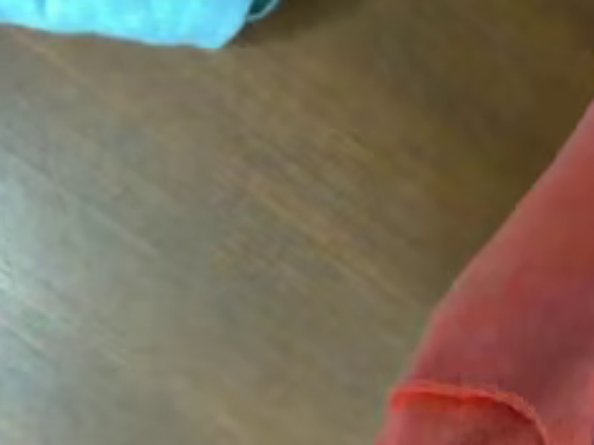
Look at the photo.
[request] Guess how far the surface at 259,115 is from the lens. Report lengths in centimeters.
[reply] about 26.8 cm
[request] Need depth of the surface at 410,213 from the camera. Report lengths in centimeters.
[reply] about 25.9 cm
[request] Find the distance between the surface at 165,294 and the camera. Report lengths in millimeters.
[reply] about 280 mm
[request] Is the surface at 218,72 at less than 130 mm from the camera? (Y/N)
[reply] N
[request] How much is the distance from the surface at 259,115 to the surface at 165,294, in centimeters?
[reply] about 6.8 cm
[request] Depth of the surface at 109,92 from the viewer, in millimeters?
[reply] about 279 mm
